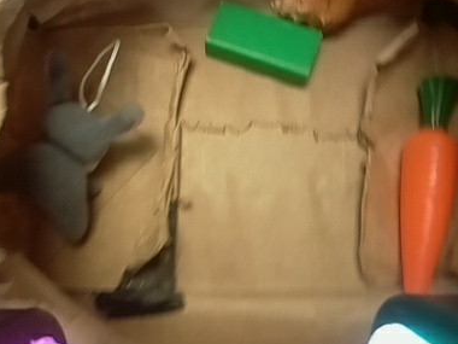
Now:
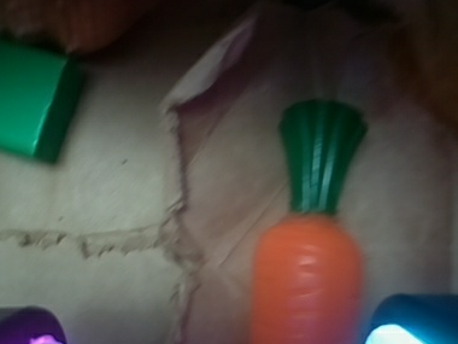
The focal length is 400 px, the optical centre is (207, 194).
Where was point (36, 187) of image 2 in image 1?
[291, 102]
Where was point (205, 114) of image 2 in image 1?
[382, 72]
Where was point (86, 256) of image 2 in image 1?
[316, 141]
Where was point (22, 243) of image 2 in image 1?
[284, 130]
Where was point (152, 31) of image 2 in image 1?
[353, 27]
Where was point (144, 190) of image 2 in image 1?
[347, 108]
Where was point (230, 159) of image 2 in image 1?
[393, 97]
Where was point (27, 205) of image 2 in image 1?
[286, 110]
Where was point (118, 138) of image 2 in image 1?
[335, 80]
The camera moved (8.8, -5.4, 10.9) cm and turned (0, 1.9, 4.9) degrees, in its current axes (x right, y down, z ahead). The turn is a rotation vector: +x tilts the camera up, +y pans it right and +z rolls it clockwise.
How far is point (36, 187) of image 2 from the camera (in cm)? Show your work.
Match in image 1: (291, 102)
Lens distortion: small
With the camera's turn undone = (291, 102) rotated by (0, -1.9, -4.9) degrees = (269, 96)
Shift in x = 269 − 36 = 233 px
Pixels from centre = 269 − 207 = 62 px
Depth = (focal length × move right − pixels from centre × move ahead) / shift = (400 × 8.8 − 62 × 10.9) / 233 = (3520 − 675.8) / 233 = 2844.2 / 233 = 12.2 cm
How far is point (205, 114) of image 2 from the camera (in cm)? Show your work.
Match in image 1: (382, 72)
Lens distortion: small
With the camera's turn undone = (382, 72) rotated by (0, -1.9, -4.9) degrees = (356, 60)
Shift in x = 356 − 205 = 151 px
Pixels from centre = 356 − 207 = 149 px
Depth = (focal length × move right − pixels from centre × move ahead) / shift = (400 × 8.8 − 149 × 10.9) / 151 = (3520 − 1624.1) / 151 = 1895.9 / 151 = 12.6 cm
